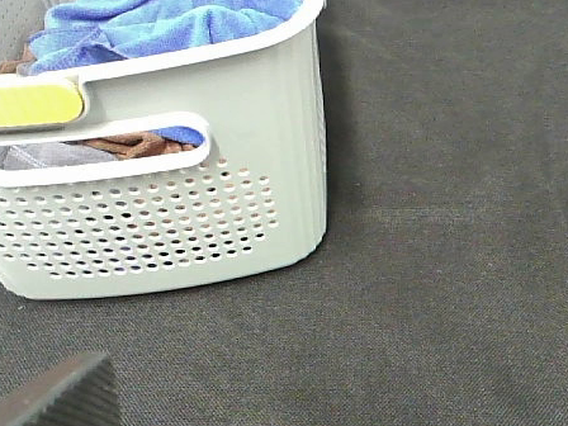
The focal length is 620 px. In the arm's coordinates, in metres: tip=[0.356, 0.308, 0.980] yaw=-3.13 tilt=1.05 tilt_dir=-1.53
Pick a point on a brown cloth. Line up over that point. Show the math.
Brown cloth: pixel (123, 146)
Going straight down, the gripper lands: below the picture
Error right in the picture ≈ -0.188 m
Error up in the picture ≈ 0.294 m
Picture right, in the arm's axes = (cos(yaw), sin(yaw)) = (cos(-3.13), sin(-3.13)) = (-1.000, -0.012)
Picture up, in the arm's axes = (-sin(yaw), cos(yaw)) = (0.012, -1.000)
Move = error right × picture right + error up × picture up = -0.188 × (-1.000, -0.012) + 0.294 × (0.012, -1.000) = (0.192, -0.292) m
Target = tip + move = (0.356, 0.308) + (0.192, -0.292) = (0.548, 0.016) m
Distance to move = √(0.192² + (-0.292)²) = 0.349 m
Already lined up (within 0.02 m)? 0.349 ≥ 0.02, so no
